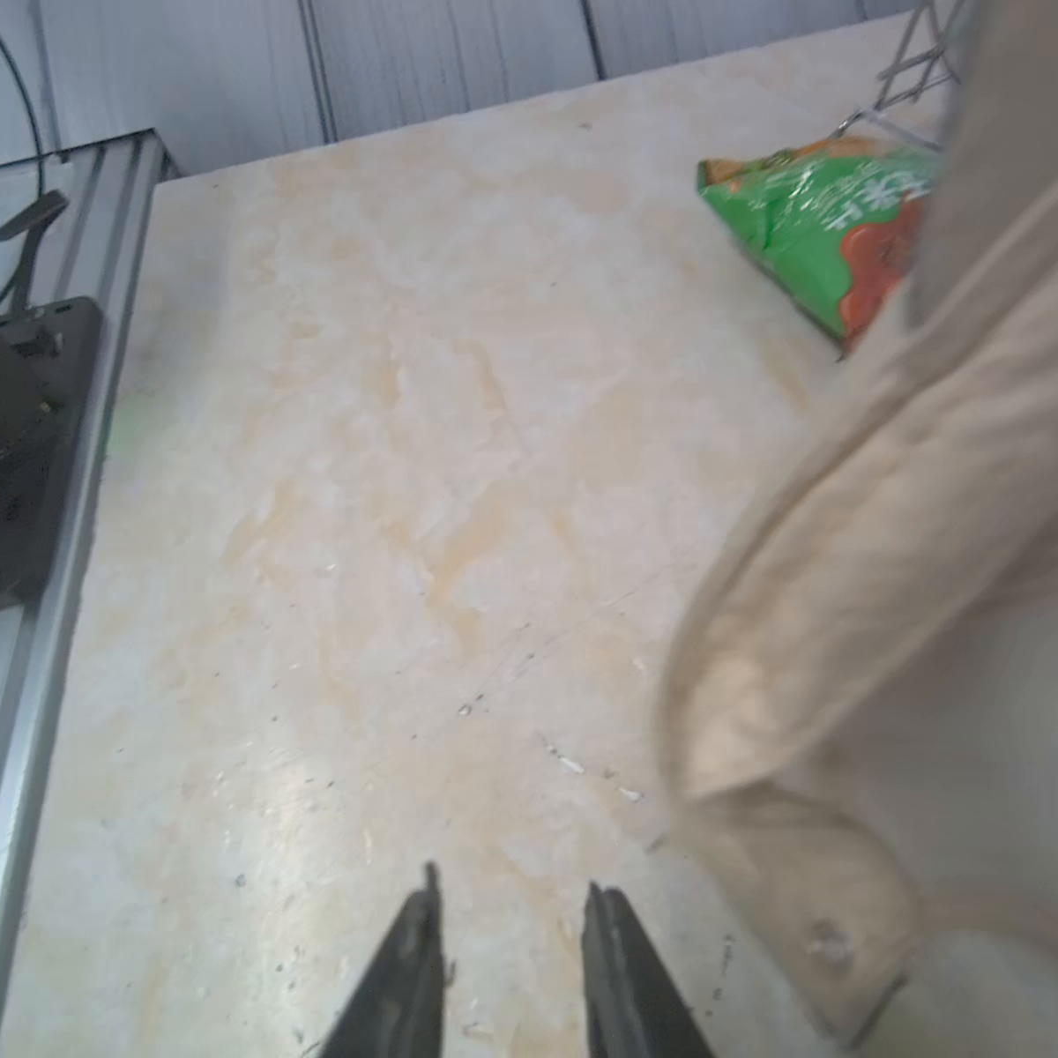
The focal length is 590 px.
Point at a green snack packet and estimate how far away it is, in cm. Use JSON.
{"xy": [820, 207], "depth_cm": 26.6}
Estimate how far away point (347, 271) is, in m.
0.35
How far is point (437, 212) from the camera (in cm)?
37.1
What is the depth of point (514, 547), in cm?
24.5
